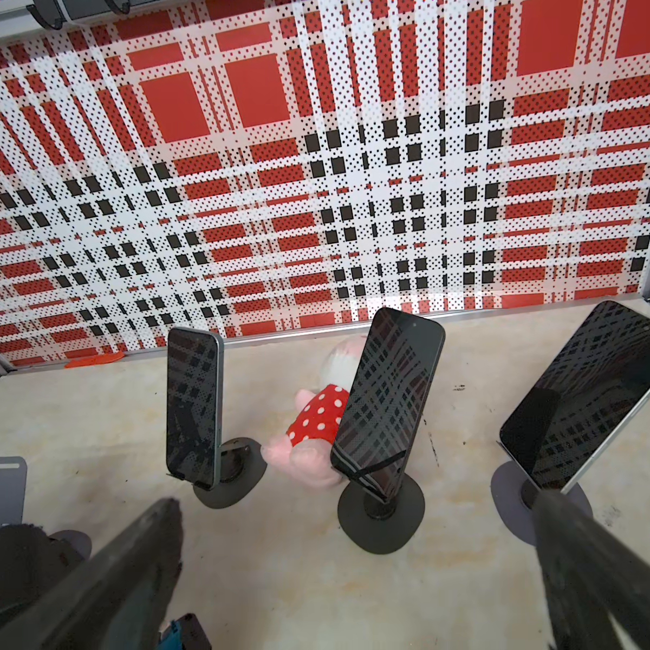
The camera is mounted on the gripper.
As the wrist camera sees it, which direction, left or right, brings the gripper toward contact with the fuzzy pink plush toy located at x=295, y=452?

Left.

If the dark phone located at x=194, y=348 were spun around to face directly toward the fuzzy pink plush toy located at x=295, y=452, which side of the picture would it be facing, right or left?

Right.

Turning the picture 90 degrees anticlockwise into portrait, which half would hold the dark phone located at x=194, y=348, the bottom or top?

Bottom.

